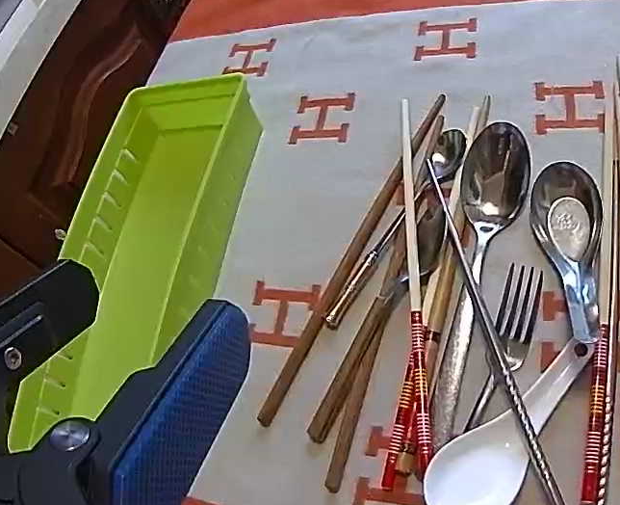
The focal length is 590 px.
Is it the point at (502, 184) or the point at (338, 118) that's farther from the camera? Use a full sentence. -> Between the point at (502, 184) and the point at (338, 118), the one lying at greater depth is the point at (338, 118).
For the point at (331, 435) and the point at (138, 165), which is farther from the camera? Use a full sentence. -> Measured from the camera, the farther of the point at (331, 435) and the point at (138, 165) is the point at (138, 165).
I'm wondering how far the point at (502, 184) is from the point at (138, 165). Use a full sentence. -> A string stretched from the point at (138, 165) to the point at (502, 184) would measure 29.4 cm.
